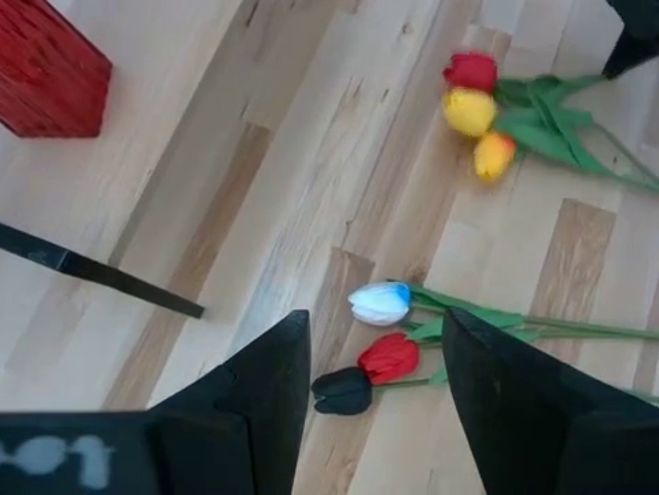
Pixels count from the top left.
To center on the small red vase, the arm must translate left.
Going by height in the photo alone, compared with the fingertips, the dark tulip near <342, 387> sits lower.
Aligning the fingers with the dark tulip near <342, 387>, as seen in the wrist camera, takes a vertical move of 15.0cm down.
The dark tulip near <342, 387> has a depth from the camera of 32.7cm.
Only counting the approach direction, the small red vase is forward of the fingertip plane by 13.2cm.
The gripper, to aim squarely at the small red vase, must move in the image up.
